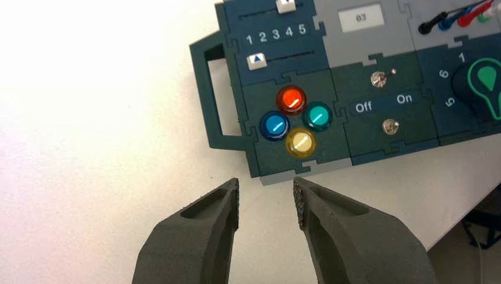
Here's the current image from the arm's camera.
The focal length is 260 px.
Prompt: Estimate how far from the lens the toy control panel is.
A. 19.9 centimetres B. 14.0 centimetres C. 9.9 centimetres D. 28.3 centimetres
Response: D

